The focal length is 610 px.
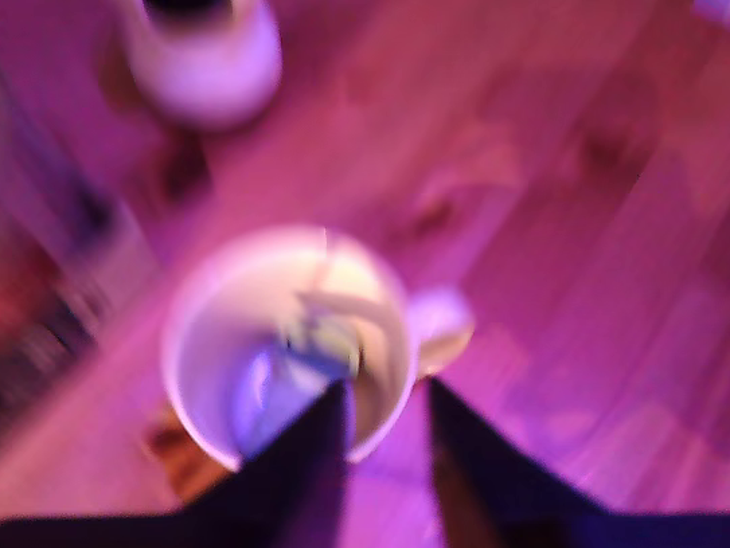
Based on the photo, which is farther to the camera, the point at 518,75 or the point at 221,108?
the point at 518,75

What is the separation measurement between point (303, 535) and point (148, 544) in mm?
41

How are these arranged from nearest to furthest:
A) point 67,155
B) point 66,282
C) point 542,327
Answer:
1. point 66,282
2. point 542,327
3. point 67,155

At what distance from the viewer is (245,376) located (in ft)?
0.872

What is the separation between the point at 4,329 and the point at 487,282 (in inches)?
8.30

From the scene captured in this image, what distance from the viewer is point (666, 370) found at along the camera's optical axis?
0.955 ft

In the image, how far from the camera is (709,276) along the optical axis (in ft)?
1.034

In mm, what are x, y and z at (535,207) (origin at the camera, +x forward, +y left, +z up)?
(329, -92, 36)

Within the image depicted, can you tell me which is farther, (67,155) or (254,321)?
(67,155)

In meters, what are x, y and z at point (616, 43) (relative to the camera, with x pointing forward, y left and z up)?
(0.389, -0.159, 0.147)

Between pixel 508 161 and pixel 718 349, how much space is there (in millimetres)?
140

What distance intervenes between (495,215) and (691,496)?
15.6 cm

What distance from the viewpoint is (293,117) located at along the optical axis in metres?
0.350

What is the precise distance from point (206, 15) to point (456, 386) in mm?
210

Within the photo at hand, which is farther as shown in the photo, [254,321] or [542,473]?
[254,321]

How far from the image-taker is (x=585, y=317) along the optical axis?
0.302 metres

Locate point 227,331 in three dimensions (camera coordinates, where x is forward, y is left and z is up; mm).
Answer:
(230, 52, -22)

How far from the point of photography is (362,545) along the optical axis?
252 mm

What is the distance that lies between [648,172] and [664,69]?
0.276ft

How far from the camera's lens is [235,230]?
0.315 meters

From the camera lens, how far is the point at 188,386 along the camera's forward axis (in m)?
0.203

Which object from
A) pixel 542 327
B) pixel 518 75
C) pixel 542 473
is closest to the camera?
pixel 542 473

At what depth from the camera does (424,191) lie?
331 millimetres
